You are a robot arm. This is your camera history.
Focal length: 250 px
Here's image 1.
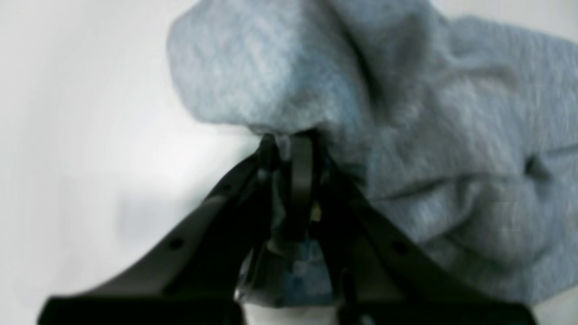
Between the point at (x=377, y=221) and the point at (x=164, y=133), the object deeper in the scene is the point at (x=164, y=133).
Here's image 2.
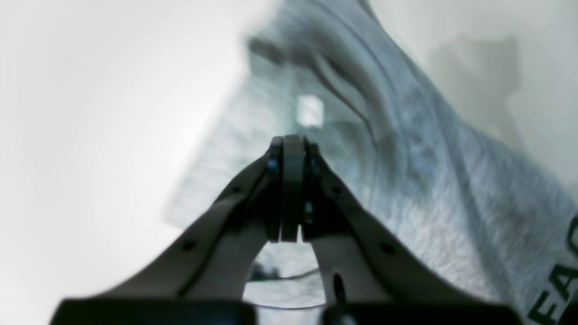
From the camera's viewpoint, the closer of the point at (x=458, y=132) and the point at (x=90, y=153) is the point at (x=458, y=132).
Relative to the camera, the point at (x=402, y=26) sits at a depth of 140 millimeters.
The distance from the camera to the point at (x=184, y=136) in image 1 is 123 millimeters.
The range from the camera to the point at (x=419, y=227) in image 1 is 114 millimeters.
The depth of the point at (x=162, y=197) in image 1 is 129 millimeters.
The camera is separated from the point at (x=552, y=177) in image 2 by 141 millimeters.
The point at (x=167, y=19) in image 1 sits 111 millimeters from the camera.
